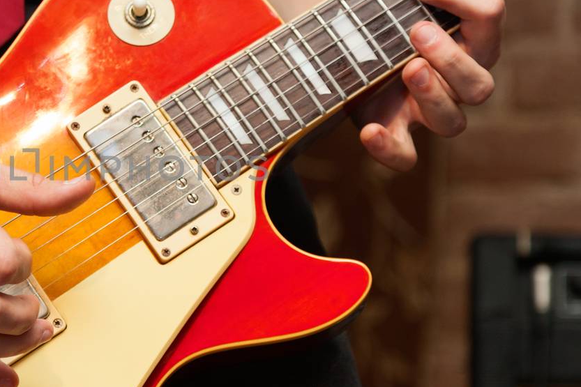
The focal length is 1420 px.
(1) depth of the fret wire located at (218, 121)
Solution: about 77.8 cm
